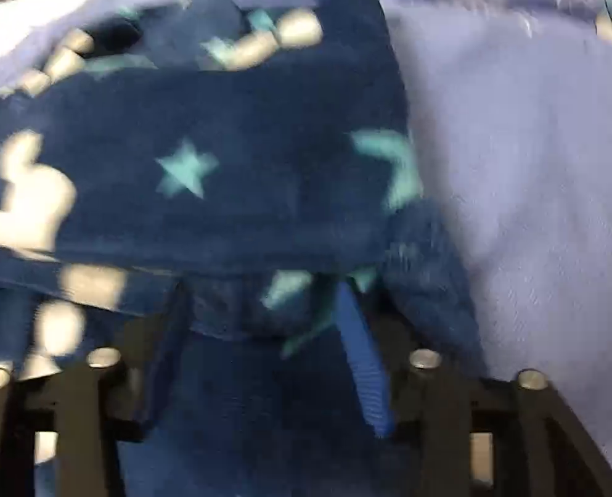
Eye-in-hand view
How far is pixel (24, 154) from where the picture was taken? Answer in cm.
approx. 16 centimetres
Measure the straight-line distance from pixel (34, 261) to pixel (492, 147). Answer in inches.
approx. 9 inches
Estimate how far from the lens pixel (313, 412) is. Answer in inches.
approx. 5 inches
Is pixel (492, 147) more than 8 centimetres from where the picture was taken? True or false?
true
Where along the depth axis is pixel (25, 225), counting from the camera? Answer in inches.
approx. 6 inches
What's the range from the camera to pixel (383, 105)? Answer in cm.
approx. 15 centimetres
